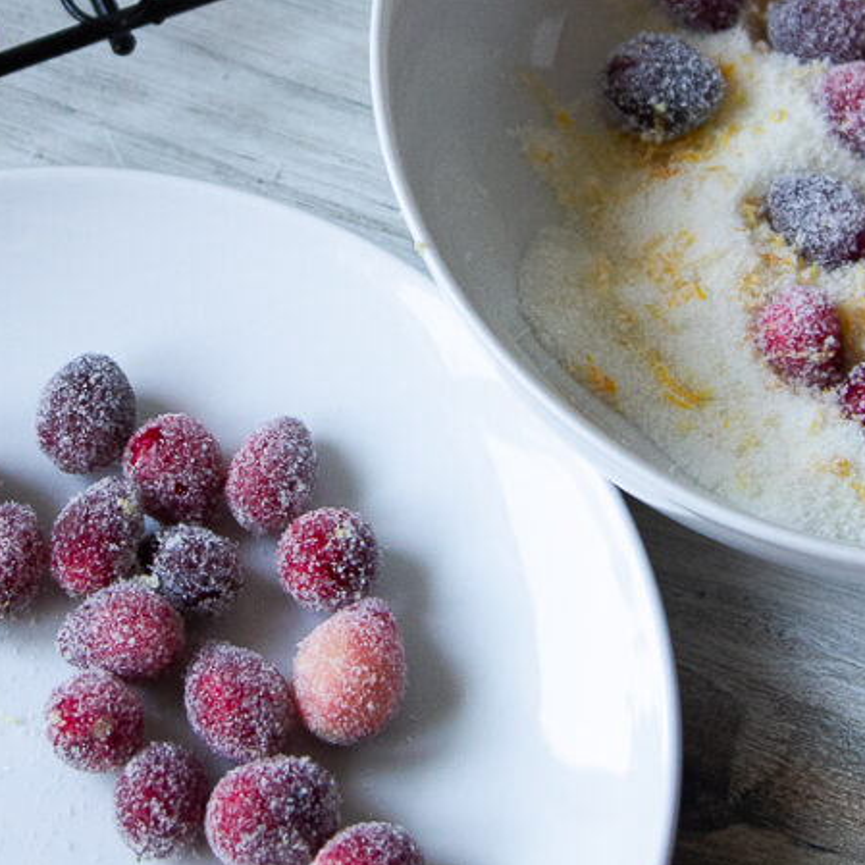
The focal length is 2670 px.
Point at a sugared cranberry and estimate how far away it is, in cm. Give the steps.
Location: (351, 673)
Opposite edges: (330, 744), (374, 598)
Size in pixels = sqrt((374 - 330)^2 + (744 - 598)^2) = 152 px
Actual size ≈ 1.8 cm
Distance = focal length * actual size / size in pixels = 2670 * 1.8 / 152 = 31.6 cm
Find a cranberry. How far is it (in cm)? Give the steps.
Location: (272, 815)
Opposite edges: (210, 846), (336, 783)
Size in pixels = sqrt((336 - 210)^2 + (846 - 783)^2) = 141 px
Actual size ≈ 1.6 cm
Distance = focal length * actual size / size in pixels = 2670 * 1.6 / 141 = 30.3 cm
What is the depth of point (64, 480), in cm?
34.1
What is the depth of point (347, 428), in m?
0.341
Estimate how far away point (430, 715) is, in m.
0.323
